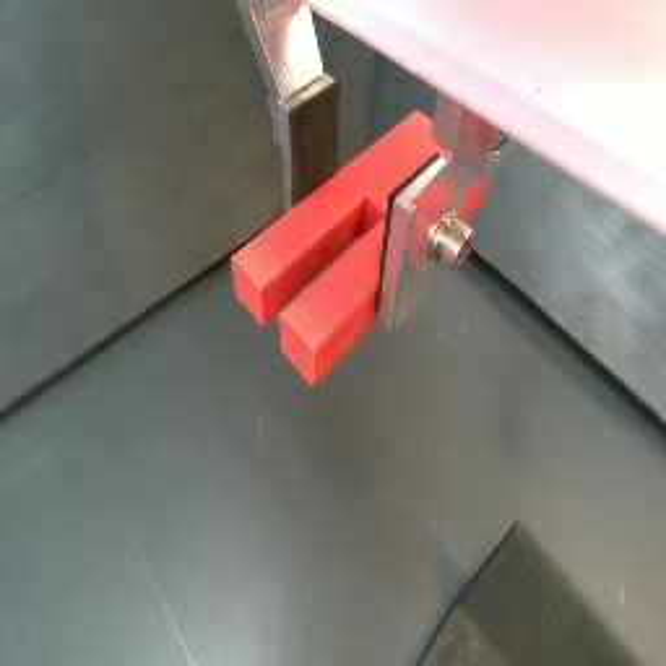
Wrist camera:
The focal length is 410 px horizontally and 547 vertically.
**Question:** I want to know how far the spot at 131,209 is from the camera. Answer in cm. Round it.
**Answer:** Estimated at 24 centimetres.

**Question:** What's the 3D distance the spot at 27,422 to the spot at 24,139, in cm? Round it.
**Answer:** 11 centimetres or so.

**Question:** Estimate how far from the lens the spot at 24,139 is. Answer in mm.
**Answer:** Roughly 211 millimetres.

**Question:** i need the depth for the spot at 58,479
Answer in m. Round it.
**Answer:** Depth: 0.21 metres.

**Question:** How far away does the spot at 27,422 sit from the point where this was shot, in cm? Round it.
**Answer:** Somewhere near 22 centimetres.

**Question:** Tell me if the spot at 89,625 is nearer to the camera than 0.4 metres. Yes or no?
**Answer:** yes

